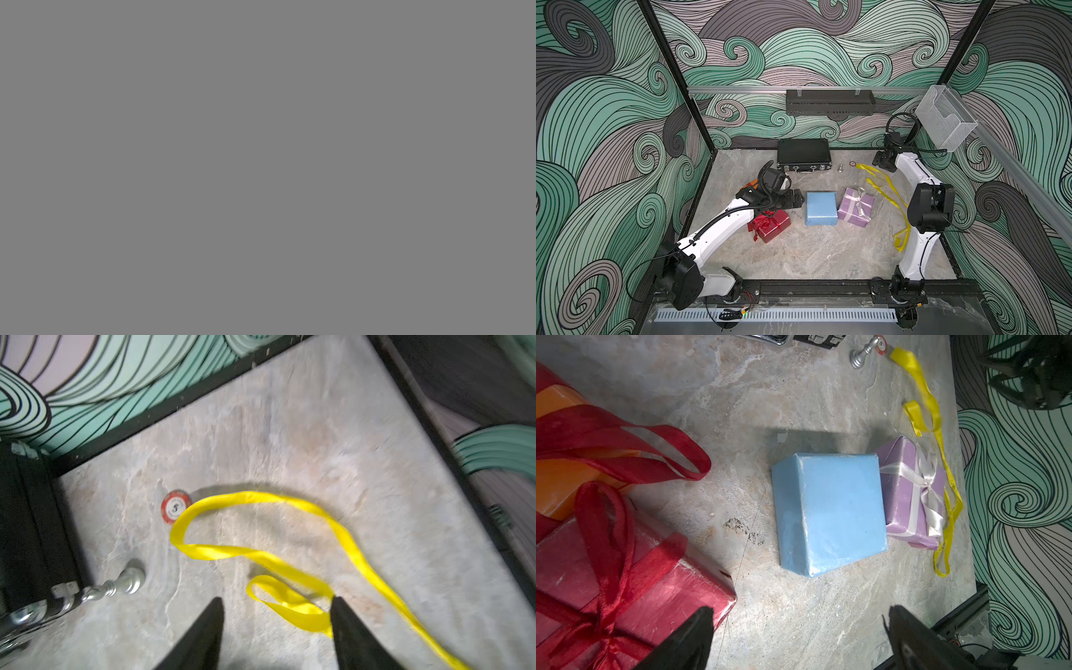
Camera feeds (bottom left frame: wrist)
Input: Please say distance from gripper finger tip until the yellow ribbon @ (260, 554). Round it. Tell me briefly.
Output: About 13 cm from the yellow ribbon @ (260, 554).
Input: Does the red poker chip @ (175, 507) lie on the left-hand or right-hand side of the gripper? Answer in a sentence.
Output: Pretty sure it's left.
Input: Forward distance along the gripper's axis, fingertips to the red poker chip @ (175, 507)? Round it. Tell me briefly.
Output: 15 cm ahead.
